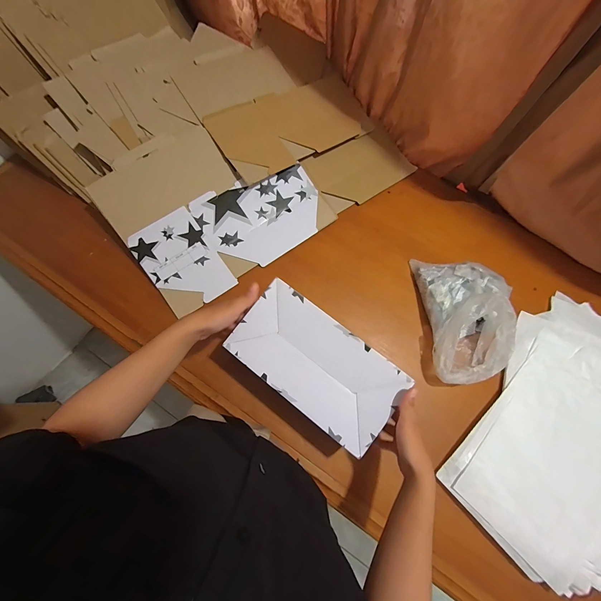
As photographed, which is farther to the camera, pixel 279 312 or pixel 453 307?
pixel 453 307

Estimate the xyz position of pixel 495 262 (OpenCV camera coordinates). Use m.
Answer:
(0.479, -0.093, 0.698)

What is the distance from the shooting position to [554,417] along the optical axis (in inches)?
21.39

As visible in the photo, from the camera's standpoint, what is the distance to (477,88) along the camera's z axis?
1.771 ft

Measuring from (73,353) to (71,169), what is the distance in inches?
40.68

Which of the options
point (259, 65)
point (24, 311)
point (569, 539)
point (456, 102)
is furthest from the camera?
point (24, 311)

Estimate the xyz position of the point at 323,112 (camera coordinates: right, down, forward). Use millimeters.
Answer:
(58, -479, 721)

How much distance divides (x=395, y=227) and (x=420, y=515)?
1.860 ft

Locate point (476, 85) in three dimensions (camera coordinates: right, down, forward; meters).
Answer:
(0.332, -0.407, 0.536)

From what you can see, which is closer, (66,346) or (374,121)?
(374,121)

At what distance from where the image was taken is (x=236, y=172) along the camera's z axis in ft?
2.068

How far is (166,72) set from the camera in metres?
0.643

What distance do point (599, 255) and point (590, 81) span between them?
407 mm

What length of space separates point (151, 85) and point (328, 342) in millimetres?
683

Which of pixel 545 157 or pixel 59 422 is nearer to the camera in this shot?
pixel 59 422

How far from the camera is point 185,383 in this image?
54.3cm

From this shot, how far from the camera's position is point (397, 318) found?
23.97 inches

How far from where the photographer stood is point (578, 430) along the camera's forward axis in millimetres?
539

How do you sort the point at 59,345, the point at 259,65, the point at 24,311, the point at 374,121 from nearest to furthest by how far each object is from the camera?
the point at 259,65
the point at 374,121
the point at 24,311
the point at 59,345

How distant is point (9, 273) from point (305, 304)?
1222 millimetres

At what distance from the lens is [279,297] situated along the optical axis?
1.577 feet

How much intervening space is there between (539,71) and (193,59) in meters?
0.703

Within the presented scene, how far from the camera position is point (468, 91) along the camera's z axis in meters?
0.550
